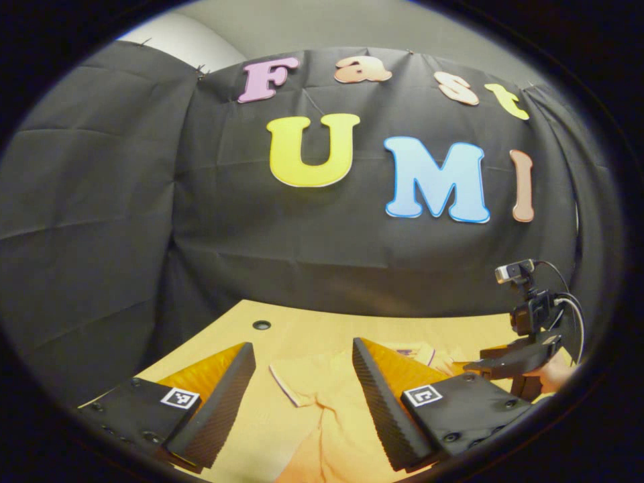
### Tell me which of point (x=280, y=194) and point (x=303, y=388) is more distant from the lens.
Point (x=280, y=194).

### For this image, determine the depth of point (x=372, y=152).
26.2 in.

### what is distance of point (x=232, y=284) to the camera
31.6 in.

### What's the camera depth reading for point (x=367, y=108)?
25.7 in.

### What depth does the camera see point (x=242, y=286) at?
31.2 in.

